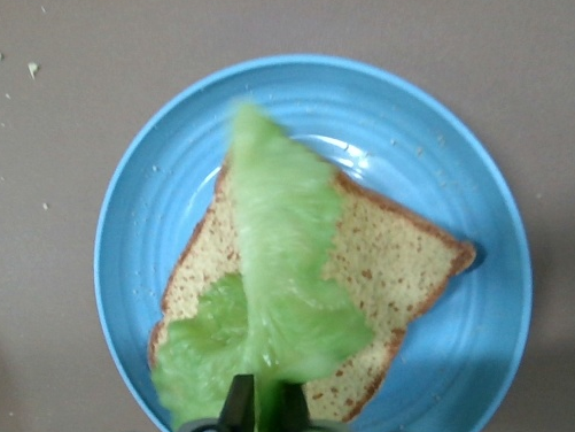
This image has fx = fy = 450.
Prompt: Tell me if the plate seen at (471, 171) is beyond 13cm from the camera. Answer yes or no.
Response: yes

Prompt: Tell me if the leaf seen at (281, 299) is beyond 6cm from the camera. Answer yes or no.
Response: yes

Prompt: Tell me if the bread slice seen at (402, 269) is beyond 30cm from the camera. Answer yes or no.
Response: no

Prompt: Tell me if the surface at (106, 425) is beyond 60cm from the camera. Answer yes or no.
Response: no

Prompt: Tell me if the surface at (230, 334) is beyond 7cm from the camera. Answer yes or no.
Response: yes

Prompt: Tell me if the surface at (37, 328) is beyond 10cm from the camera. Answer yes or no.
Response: yes

